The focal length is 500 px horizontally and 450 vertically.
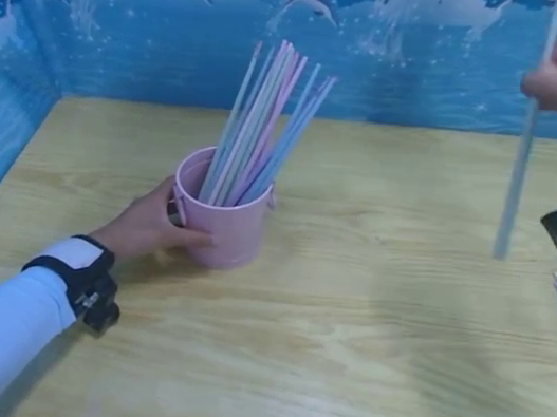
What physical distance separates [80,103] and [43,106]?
6.0 centimetres

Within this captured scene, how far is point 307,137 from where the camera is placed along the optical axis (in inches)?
27.46

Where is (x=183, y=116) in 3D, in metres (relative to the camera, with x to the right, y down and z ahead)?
(-0.150, -0.160, 0.774)

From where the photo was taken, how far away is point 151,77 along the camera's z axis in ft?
2.256

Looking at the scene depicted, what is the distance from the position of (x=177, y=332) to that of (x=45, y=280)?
152 mm

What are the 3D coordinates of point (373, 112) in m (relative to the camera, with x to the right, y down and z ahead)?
(0.125, -0.145, 0.709)

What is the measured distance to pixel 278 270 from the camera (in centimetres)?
54.6

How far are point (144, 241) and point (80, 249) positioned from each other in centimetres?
6.9

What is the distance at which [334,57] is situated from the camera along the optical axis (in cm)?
62.7

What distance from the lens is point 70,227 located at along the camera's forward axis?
558 millimetres

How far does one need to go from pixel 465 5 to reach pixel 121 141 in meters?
0.461

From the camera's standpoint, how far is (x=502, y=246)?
0.447 meters

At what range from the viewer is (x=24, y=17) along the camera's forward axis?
57.1cm

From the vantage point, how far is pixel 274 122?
1.564 ft

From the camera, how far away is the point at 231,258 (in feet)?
1.732

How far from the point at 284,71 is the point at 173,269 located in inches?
9.90

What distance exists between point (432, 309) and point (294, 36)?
14.42 inches

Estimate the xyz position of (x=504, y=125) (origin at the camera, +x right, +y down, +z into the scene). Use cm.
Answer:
(29.8, -12.6, 74.1)
